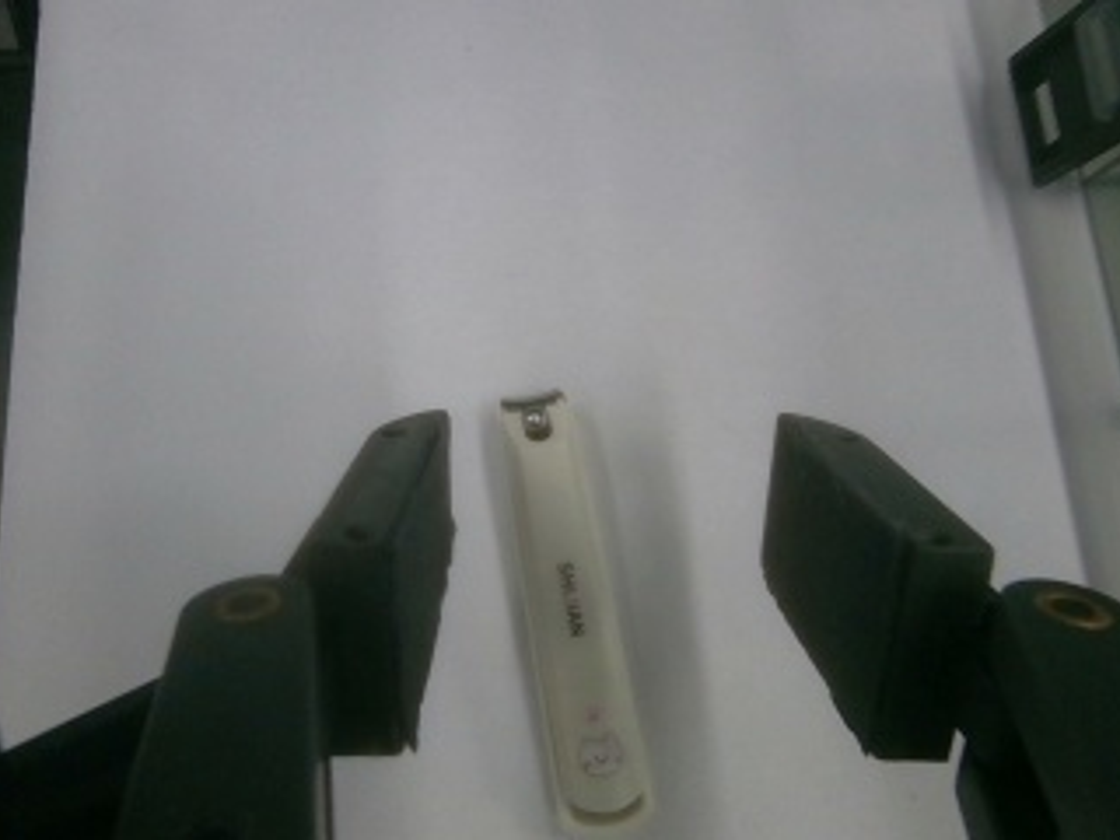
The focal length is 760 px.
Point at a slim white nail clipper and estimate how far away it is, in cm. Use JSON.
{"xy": [596, 750], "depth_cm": 11.8}
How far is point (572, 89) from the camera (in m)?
0.152
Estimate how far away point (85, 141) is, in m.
0.145
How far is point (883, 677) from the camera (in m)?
0.071
